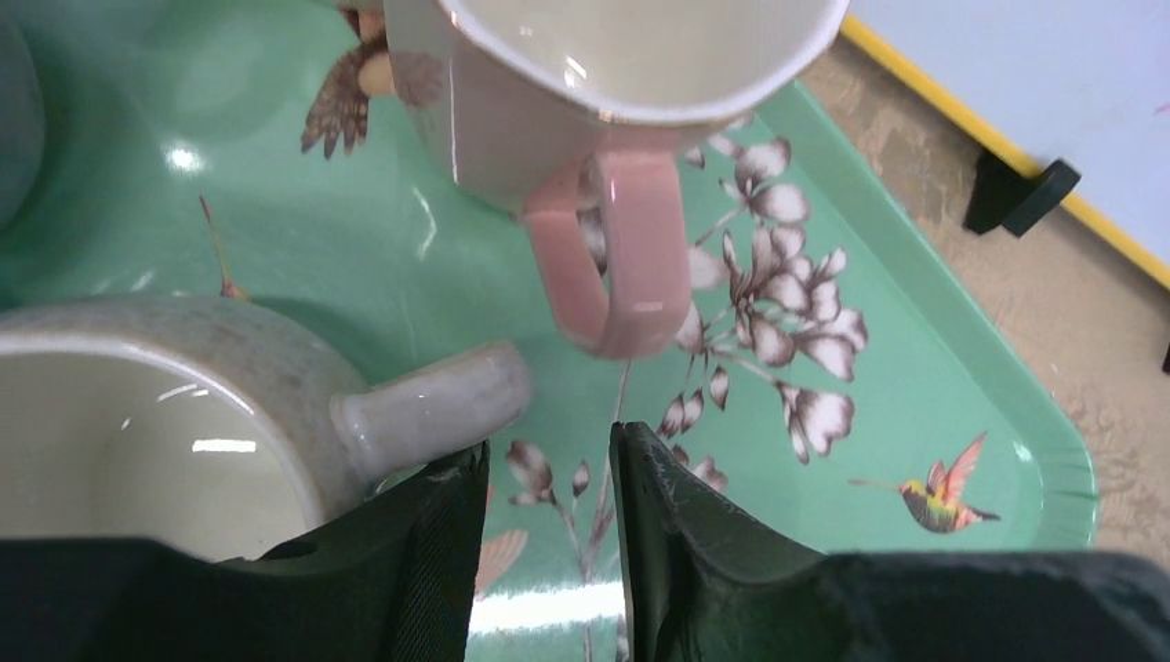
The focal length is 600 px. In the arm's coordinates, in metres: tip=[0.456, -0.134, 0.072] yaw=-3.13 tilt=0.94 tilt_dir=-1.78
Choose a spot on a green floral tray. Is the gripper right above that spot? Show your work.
Green floral tray: at (842, 396)
Going straight down, the gripper lands at: (525, 423)
Offset right in the image ≈ 0.126 m
Offset up in the image ≈ 0.009 m
Image right, in the arm's axes = (cos(yaw), sin(yaw)) = (cos(-3.13), sin(-3.13)) = (-1.000, -0.012)
Image up, in the arm's axes = (-sin(yaw), cos(yaw)) = (0.012, -1.000)
Move = offset right * image right + offset up * image up = 0.126 * (-1.000, -0.012) + 0.009 * (0.012, -1.000) = (-0.126, -0.011) m
New position = tip + move = (0.456, -0.134) + (-0.126, -0.011) = (0.330, -0.145) m
Length of the move = sqrt((-0.126)^2 + (-0.011)^2) = 0.126 m
Lined up (within 0.02 m)? 0.126 >= 0.02, so no
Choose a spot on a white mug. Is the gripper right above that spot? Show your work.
White mug: at (200, 433)
Going straight down, the gripper lands at: (525, 423)
Offset right in the image ≈ -0.092 m
Offset up in the image ≈ -0.002 m
Image right, in the arm's axes = (cos(yaw), sin(yaw)) = (cos(-3.13), sin(-3.13)) = (-1.000, -0.012)
Image up, in the arm's axes = (-sin(yaw), cos(yaw)) = (0.012, -1.000)
Move = offset right * image right + offset up * image up = -0.092 * (-1.000, -0.012) + (-0.002) * (0.012, -1.000) = (0.092, 0.003) m
New position = tip + move = (0.456, -0.134) + (0.092, 0.003) = (0.548, -0.131) m
Length of the move = sqrt(0.092^2 + 0.003^2) = 0.092 m
Lined up (within 0.02 m)? 0.092 >= 0.02, so no
